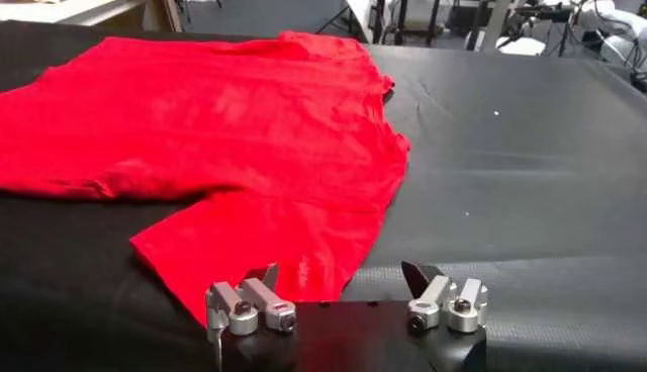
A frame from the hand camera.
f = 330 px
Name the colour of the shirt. Bright red
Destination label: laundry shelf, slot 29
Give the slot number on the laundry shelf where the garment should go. Slot 29
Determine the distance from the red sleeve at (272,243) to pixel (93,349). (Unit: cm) 12.7 centimetres
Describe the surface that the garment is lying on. It is lying on a table with a black covering.
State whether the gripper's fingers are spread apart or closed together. Spread apart
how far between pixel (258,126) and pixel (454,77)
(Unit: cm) 33.1 centimetres
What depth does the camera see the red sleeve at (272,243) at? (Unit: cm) 25.0 centimetres
